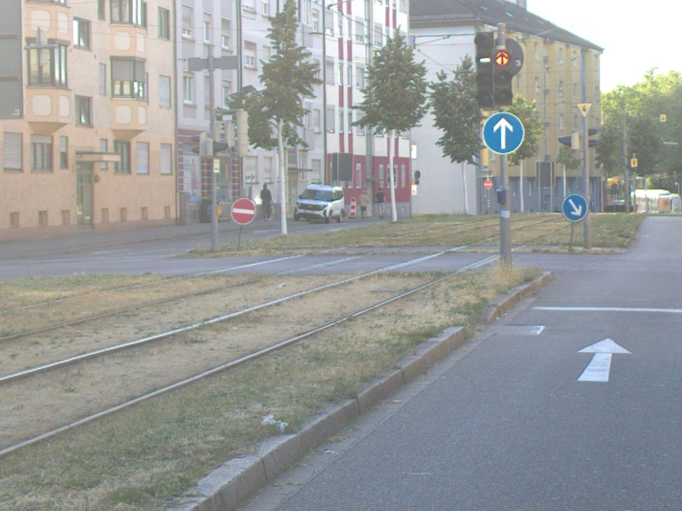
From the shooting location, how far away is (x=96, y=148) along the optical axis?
75.9m

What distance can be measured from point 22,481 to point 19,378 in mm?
6363

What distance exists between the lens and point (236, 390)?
15.2m

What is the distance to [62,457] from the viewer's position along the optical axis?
37.9 feet

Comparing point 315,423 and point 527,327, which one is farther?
point 527,327

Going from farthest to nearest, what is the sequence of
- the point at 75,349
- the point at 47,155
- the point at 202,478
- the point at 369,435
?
1. the point at 47,155
2. the point at 75,349
3. the point at 369,435
4. the point at 202,478

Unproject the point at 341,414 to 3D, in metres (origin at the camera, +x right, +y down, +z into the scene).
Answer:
(0.00, 0.95, 12.92)

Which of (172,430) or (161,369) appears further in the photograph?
(161,369)

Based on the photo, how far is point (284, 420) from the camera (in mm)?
12010

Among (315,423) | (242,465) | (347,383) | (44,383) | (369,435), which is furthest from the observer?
(44,383)

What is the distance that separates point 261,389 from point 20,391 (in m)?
2.07

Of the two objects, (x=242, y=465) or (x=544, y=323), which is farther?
(x=544, y=323)

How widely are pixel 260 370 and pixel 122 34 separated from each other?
63.2m

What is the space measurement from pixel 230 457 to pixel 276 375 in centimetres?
535

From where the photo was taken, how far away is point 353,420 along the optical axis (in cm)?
1294

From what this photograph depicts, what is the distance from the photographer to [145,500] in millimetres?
9197

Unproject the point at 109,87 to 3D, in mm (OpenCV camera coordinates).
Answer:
(-8370, -6016, 77554)

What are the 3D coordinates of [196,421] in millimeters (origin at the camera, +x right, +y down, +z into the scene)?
(-843, 963, 12553)

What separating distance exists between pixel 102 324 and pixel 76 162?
166 ft

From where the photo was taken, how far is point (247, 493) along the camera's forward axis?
986 cm

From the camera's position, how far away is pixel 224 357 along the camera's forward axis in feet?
62.0

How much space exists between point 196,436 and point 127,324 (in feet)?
40.5

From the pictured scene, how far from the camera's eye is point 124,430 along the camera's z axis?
41.6ft
